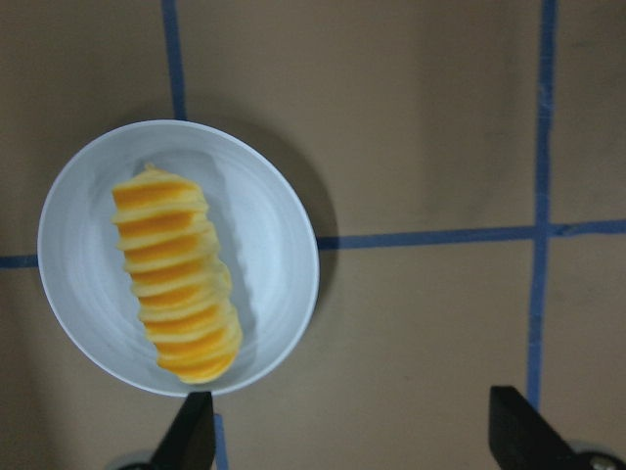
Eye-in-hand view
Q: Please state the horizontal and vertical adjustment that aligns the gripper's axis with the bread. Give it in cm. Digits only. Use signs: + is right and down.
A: (-10, -1)
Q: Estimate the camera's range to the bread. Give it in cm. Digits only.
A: 30
